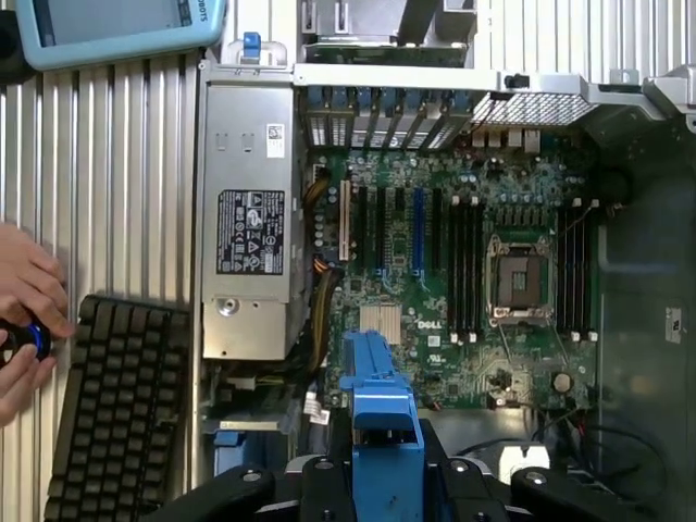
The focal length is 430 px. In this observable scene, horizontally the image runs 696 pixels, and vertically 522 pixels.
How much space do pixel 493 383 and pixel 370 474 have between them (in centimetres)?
41.0

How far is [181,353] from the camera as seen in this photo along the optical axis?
1.502ft

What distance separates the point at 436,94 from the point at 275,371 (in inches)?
11.03

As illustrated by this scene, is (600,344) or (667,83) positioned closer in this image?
(667,83)

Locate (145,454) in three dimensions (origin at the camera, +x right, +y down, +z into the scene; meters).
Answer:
(-0.217, 0.202, 0.455)

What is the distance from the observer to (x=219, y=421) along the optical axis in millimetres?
339

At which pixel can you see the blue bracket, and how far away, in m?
[380, 397], 0.117 m

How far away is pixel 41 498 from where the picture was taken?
0.48 m

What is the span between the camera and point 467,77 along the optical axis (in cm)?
32.7

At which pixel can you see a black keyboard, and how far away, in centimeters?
[114, 413], 45.5 centimeters

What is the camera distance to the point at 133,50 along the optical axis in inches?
17.98

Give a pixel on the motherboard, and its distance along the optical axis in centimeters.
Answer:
(479, 273), 47.6 centimeters

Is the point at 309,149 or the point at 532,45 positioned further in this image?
the point at 532,45

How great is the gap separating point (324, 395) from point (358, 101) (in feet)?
0.97

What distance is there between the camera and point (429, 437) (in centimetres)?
11.9

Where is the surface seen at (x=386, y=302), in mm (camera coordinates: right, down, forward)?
(43, 40, 469)

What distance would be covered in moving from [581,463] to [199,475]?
40.6 cm

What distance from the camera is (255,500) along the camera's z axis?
0.09m

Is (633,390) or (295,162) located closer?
(295,162)

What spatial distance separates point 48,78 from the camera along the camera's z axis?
486 mm
